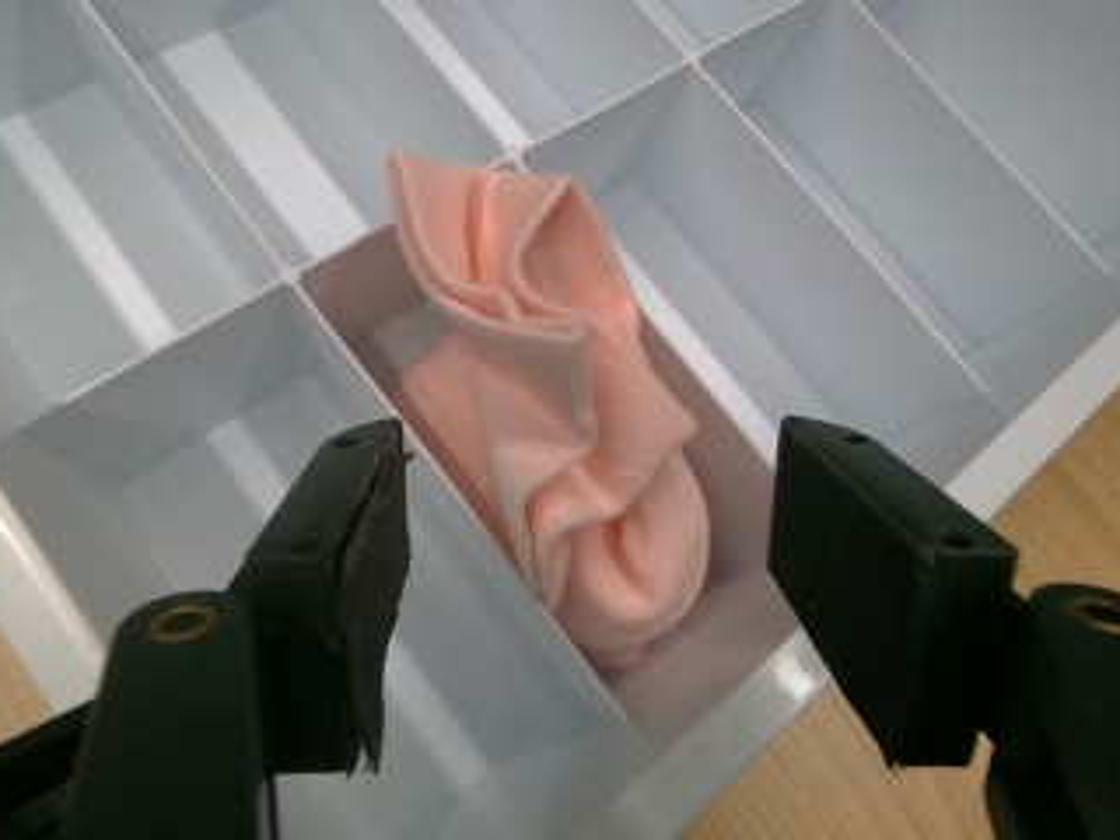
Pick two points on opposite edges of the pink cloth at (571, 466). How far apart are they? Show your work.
Actual size ≈ 11.0 cm
Opposite edges: (431, 162), (651, 639)
Apparent size = √((651 − 431)² + (639 − 162)²) = 525 px
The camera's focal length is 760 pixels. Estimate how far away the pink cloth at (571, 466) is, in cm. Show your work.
Distance from the camera = focal length × actual size ÷ apparent size = 760 × 11.0 ÷ 525 = 15.9 cm
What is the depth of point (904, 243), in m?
0.24
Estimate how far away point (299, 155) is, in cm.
22.6
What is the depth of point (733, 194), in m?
0.21
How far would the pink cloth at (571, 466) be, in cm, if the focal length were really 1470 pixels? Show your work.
Distance from the camera = focal length × actual size ÷ apparent size = 1470 × 11.0 ÷ 525 = 30.8 cm
